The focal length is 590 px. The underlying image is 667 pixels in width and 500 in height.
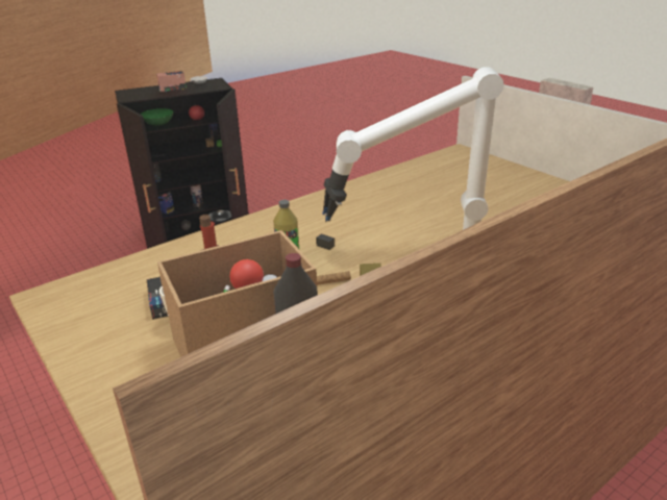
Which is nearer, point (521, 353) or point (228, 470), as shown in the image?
point (228, 470)

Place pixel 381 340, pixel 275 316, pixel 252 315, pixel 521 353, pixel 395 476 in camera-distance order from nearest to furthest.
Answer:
1. pixel 275 316
2. pixel 381 340
3. pixel 395 476
4. pixel 521 353
5. pixel 252 315

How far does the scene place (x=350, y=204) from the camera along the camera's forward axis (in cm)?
206.2

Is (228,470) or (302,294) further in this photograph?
(302,294)

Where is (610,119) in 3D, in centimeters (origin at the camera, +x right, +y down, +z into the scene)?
(92.2, -43.6, 198.2)

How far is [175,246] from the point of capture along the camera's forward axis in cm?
184.0

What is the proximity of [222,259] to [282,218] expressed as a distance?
1.026 ft

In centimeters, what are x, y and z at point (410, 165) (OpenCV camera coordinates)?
(30.4, -33.7, 236.0)

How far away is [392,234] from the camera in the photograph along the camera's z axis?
6.120 ft

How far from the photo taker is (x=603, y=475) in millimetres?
1771

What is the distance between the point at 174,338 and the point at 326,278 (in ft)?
1.432

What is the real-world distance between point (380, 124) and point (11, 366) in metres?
1.832

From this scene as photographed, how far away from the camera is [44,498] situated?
1.831 m

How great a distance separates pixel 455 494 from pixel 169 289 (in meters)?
0.712

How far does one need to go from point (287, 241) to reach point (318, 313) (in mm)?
694

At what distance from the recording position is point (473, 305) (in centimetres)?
93.6

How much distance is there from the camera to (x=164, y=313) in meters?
1.512

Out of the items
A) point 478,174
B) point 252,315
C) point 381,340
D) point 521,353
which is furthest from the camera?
point 478,174

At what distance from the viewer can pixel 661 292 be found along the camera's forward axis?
145.5cm

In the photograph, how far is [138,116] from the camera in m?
2.601

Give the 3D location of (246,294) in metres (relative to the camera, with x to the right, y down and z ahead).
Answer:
(-0.181, 0.092, 1.234)

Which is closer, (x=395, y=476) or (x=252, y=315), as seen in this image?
(x=395, y=476)

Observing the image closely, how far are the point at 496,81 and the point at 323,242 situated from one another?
67.6 cm
